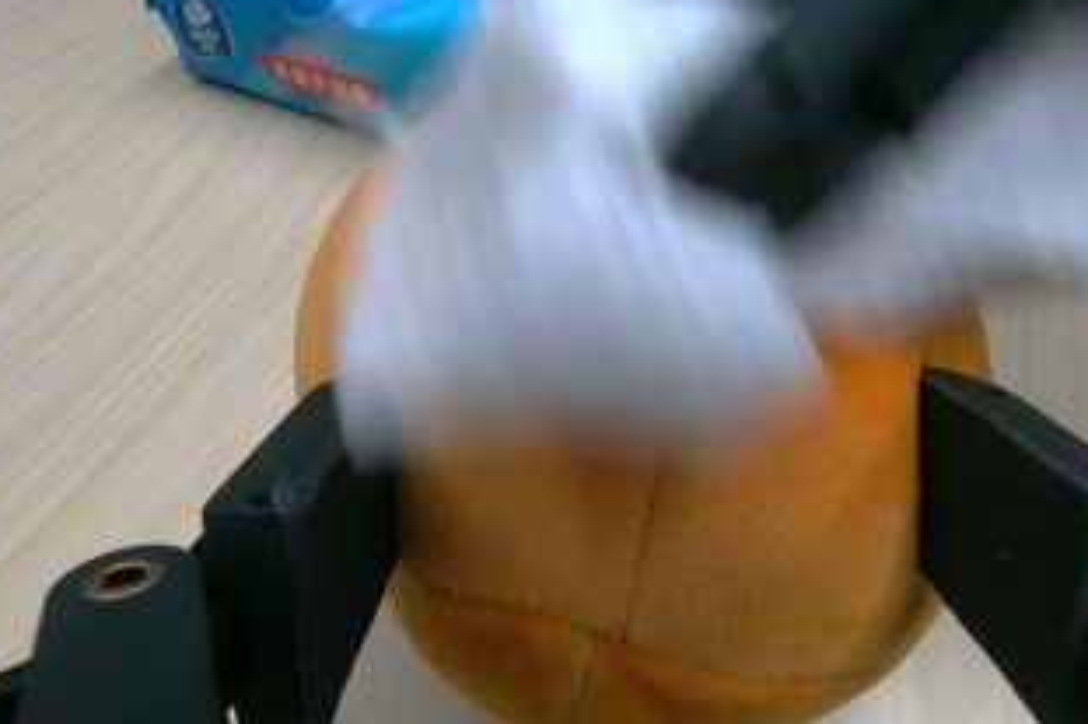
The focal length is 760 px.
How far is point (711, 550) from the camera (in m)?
0.08
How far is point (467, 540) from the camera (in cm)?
8.6
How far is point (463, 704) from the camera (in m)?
0.16
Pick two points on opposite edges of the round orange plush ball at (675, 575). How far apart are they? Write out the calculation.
True span: about 6.2 cm
Endpoints: (414, 641), (916, 516)
Span in the image = sqrt((916 - 414)^2 + (641 - 516)^2) = 517 px
